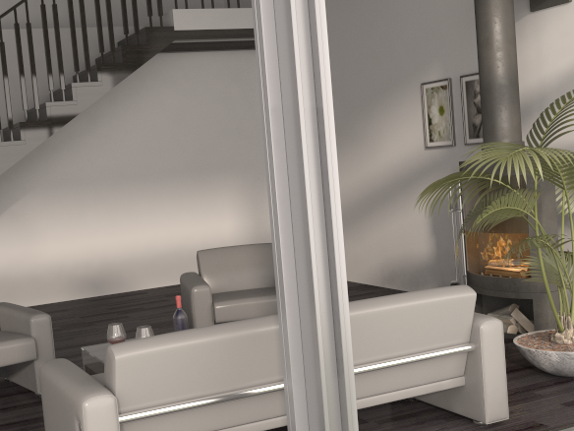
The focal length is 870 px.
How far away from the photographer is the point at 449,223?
7.76 metres

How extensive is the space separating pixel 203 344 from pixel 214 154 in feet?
22.6

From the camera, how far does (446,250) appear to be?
783cm

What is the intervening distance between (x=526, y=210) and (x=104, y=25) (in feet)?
23.4

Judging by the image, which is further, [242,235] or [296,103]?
[242,235]

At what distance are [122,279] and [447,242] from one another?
3.90 meters

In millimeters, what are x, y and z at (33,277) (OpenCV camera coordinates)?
(-2772, 673, 9364)

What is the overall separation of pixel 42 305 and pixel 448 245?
442 centimetres

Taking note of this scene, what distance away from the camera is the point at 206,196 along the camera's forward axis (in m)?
10.3

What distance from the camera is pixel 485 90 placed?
6196mm

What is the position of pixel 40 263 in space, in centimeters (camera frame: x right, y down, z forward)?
(-271, 52, 940)

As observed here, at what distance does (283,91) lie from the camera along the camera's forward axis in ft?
10.6

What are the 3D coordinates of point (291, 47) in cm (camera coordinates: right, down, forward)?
(1, -60, 315)

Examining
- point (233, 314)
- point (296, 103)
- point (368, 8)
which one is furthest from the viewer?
point (368, 8)

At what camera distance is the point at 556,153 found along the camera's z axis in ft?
13.6

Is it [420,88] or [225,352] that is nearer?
[225,352]

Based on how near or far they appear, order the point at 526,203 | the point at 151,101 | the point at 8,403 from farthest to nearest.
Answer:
1. the point at 151,101
2. the point at 8,403
3. the point at 526,203

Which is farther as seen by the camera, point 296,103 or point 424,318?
point 424,318

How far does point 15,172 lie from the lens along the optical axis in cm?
925

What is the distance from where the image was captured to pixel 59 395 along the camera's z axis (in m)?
3.64

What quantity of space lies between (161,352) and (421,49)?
16.7ft

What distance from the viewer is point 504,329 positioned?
6.22 metres

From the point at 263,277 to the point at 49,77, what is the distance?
3239mm
